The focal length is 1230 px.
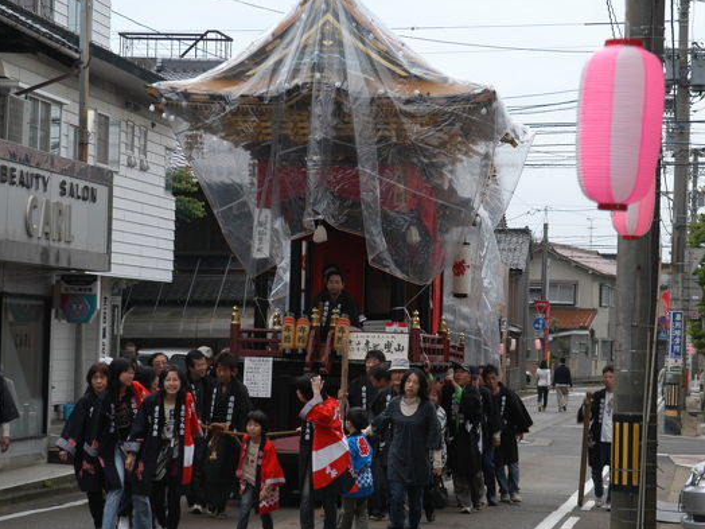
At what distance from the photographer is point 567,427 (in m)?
34.9

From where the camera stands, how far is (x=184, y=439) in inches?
483

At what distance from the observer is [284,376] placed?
55.3ft

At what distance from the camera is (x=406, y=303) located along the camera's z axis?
18790 mm

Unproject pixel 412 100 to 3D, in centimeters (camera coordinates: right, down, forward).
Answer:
(80, -219, 1647)

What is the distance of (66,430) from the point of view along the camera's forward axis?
13098 millimetres

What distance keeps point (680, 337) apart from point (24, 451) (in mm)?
20232

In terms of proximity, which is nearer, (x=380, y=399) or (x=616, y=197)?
(x=616, y=197)

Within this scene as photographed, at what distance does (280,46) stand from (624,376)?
8782mm

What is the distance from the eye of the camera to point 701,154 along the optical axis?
3470cm

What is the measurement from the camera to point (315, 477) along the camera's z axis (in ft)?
40.2

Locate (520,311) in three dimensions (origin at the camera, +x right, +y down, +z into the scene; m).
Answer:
(9.00, 2.53, 66.35)

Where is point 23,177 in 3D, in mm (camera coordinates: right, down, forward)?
(-4907, -1305, 18251)

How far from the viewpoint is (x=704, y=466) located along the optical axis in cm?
1282

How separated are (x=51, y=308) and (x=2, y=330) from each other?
1934 millimetres

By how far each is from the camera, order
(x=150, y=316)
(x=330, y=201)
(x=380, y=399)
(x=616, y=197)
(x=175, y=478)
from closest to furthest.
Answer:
(x=616, y=197) < (x=175, y=478) < (x=380, y=399) < (x=330, y=201) < (x=150, y=316)

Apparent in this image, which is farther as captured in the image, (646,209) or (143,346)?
(143,346)

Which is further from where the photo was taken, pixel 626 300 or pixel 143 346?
pixel 143 346

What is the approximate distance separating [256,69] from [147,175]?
1225cm

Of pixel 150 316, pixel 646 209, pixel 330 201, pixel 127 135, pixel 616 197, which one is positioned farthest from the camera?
pixel 150 316

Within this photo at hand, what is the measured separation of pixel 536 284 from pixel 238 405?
6646cm

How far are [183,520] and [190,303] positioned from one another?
76.2 ft

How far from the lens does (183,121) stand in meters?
17.4
